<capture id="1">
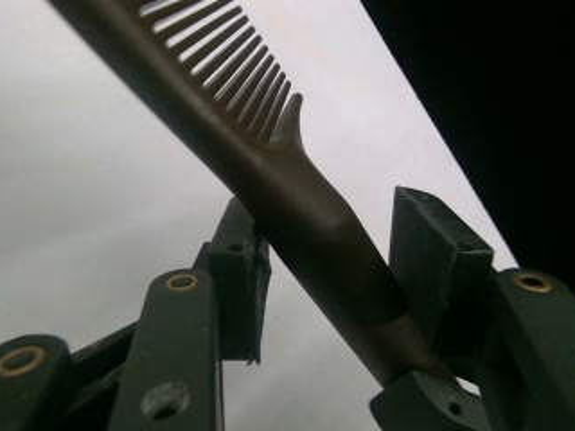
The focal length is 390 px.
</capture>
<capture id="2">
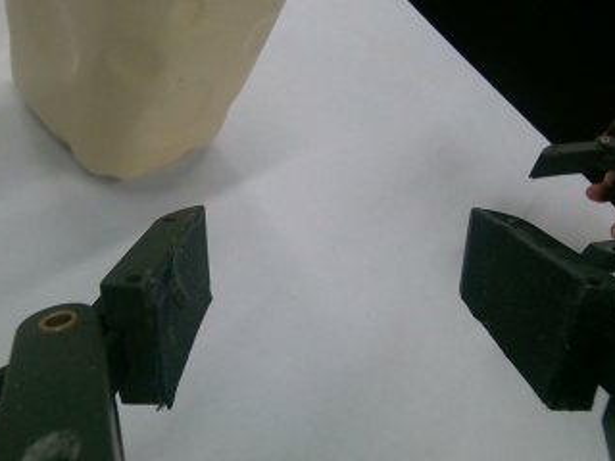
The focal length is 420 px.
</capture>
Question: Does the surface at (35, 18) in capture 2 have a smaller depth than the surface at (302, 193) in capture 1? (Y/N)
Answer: N

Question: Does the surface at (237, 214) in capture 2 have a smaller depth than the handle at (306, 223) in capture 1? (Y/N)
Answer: N

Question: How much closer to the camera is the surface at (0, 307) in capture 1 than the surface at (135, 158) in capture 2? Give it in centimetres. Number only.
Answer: 5.8

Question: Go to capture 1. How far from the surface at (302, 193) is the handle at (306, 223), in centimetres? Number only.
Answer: 0.7

